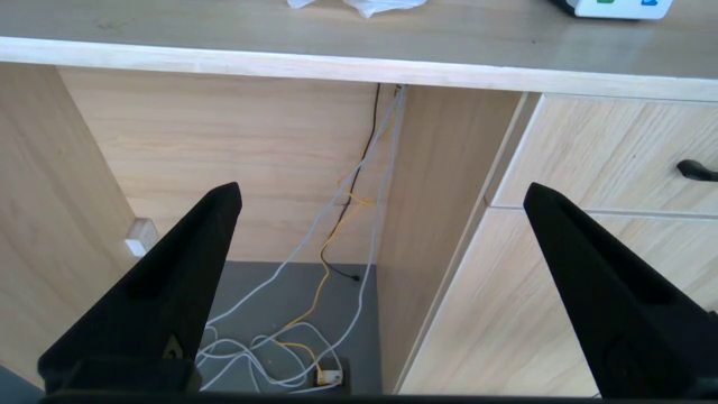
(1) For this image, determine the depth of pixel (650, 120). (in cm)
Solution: 33.5
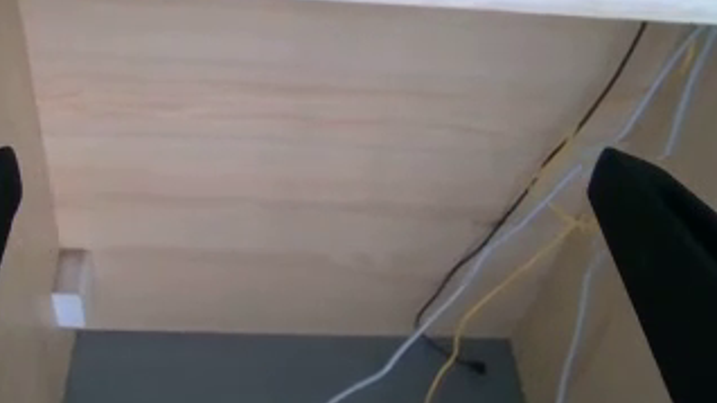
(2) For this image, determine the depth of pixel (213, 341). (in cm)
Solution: 123.4
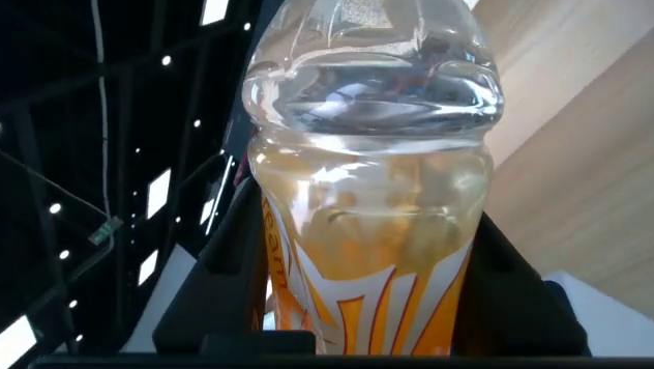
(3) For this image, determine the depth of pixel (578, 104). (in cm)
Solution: 39.4
